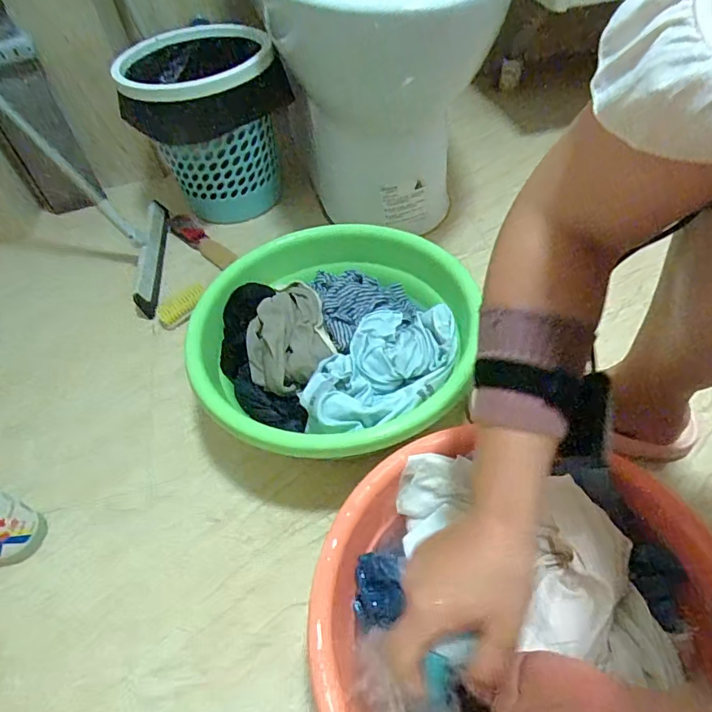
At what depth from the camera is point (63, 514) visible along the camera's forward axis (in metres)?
0.60

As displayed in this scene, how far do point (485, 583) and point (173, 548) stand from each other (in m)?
0.40

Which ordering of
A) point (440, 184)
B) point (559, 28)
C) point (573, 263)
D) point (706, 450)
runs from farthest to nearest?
point (440, 184) → point (559, 28) → point (706, 450) → point (573, 263)

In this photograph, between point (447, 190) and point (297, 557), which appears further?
point (447, 190)

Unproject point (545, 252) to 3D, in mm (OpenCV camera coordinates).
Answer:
(130, -71, 332)

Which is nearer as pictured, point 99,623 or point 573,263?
point 573,263

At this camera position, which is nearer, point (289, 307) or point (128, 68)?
point (289, 307)

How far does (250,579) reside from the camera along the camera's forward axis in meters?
0.53

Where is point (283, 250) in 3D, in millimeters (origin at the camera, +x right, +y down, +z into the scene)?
(-105, -152, 702)

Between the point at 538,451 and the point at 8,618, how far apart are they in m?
0.58

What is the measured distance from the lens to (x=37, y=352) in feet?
2.50

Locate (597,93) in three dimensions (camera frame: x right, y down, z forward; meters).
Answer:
(0.123, -0.133, 0.247)

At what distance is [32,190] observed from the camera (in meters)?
0.95

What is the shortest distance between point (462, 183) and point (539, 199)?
2.272ft

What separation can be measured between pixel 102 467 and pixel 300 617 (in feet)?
1.09

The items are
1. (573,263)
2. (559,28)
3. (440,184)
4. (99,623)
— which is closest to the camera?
(573,263)

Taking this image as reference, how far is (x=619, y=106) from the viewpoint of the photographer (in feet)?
0.73

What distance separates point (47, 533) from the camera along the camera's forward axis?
58.7 cm

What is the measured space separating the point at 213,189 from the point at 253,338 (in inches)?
15.95

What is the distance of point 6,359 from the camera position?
2.453ft

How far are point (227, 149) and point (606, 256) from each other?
2.250 ft

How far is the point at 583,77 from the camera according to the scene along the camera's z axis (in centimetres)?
90.1

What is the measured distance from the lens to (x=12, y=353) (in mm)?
758
